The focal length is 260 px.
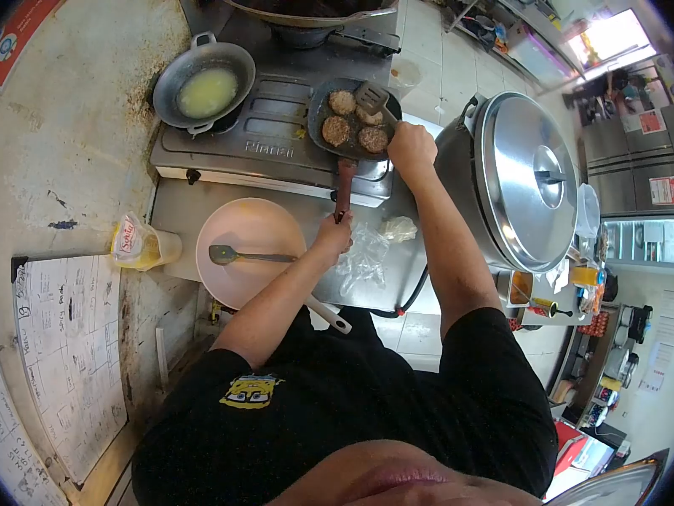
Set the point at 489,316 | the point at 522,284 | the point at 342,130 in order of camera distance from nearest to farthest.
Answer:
the point at 489,316, the point at 342,130, the point at 522,284

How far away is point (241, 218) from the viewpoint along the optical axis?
733 millimetres

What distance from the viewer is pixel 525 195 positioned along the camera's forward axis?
1.457 ft

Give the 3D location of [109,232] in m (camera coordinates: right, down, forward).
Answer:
(-0.578, -0.054, 0.473)

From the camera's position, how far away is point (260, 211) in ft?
2.387

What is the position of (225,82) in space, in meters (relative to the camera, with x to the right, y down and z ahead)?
(-0.303, -0.471, 0.555)

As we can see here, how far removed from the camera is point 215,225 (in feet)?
2.215

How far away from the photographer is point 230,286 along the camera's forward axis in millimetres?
729

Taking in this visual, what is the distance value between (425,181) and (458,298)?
0.653ft

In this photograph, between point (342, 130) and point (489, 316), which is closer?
point (489, 316)

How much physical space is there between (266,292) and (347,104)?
1.702ft

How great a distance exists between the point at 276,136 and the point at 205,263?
0.408 meters

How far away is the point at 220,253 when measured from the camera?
67.8 centimetres

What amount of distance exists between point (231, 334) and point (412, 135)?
0.476 m

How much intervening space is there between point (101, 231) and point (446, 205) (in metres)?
0.754

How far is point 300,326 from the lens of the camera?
0.568 m

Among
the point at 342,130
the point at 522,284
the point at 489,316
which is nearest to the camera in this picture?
the point at 489,316

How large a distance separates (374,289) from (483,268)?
456 millimetres

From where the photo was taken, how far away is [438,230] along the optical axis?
1.297 ft

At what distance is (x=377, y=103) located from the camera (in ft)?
1.907

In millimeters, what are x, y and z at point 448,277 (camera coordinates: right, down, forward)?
(179, 39, 391)

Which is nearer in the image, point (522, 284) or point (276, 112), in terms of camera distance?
point (276, 112)
